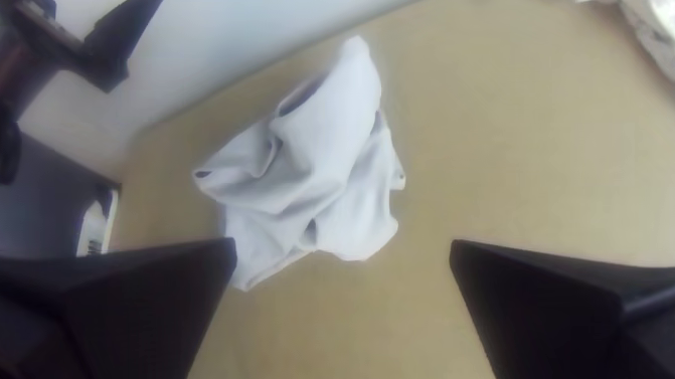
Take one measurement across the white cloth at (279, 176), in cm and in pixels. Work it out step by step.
Actual size ≈ 18.7 cm
Edges: (215, 199), (391, 137)
Size in pixels = √((391 − 215)² + (199 − 137)²) = 187 px
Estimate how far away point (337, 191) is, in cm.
29.9
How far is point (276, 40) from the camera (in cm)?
68.8
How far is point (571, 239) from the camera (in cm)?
23.4
